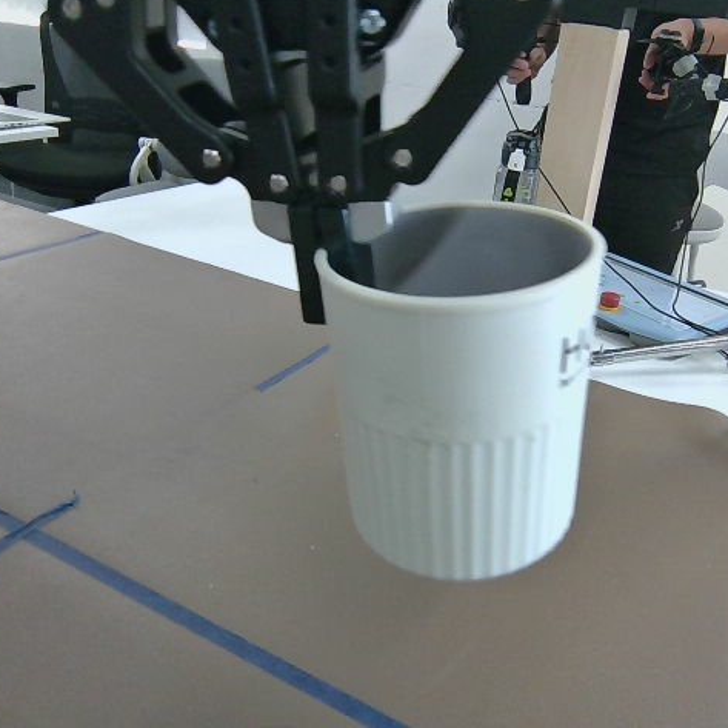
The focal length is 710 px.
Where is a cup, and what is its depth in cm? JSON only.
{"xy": [460, 354], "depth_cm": 16.9}
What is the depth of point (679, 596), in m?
0.42
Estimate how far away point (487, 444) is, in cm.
17.7
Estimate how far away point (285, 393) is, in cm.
58.8
